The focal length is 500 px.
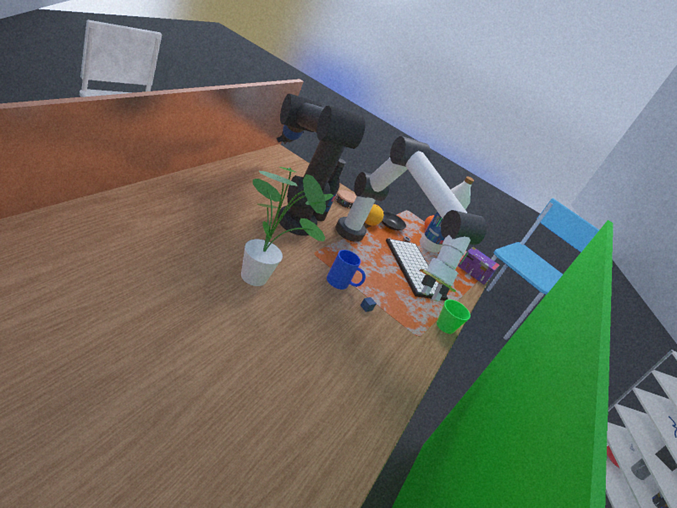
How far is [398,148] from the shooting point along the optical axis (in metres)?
1.48

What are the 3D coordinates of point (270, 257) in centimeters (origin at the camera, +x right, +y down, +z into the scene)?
(-18.1, 1.0, 132.6)

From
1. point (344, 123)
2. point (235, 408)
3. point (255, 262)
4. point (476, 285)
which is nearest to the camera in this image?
point (235, 408)

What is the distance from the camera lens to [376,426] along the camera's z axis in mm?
1136

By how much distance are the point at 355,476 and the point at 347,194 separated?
45.88 inches

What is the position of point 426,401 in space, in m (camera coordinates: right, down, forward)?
(0.464, 0.775, 2.617)

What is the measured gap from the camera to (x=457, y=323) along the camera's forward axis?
1.50m

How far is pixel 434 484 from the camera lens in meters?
1.55

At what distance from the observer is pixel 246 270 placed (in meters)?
1.33

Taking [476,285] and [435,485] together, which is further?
[476,285]

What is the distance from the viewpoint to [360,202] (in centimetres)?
169.0

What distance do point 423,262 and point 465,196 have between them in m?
0.28

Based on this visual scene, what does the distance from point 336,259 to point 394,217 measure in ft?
1.96

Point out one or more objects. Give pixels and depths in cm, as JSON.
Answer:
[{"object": "can", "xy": [345, 198], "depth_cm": 191.9}, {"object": "mug", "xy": [344, 270], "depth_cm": 145.7}, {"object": "bowl", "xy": [393, 221], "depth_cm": 198.9}, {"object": "box", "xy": [478, 265], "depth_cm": 186.5}]

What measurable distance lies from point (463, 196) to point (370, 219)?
346 millimetres

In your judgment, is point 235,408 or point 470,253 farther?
point 470,253

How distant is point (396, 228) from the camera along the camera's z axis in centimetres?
195.6

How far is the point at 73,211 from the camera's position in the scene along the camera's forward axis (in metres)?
1.31
